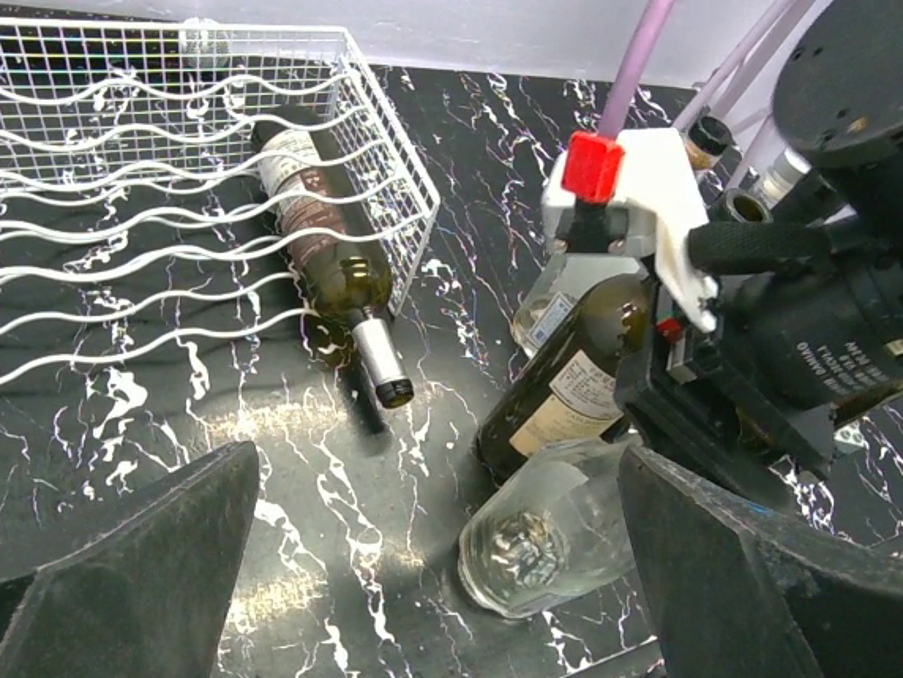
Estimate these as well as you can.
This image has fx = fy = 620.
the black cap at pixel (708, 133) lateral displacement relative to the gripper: right: 17 cm
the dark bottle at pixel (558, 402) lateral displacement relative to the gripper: right: 8 cm
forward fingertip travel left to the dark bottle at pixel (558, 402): 18 cm
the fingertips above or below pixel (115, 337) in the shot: below
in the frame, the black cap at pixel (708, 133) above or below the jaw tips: above
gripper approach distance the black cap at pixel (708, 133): 31 cm
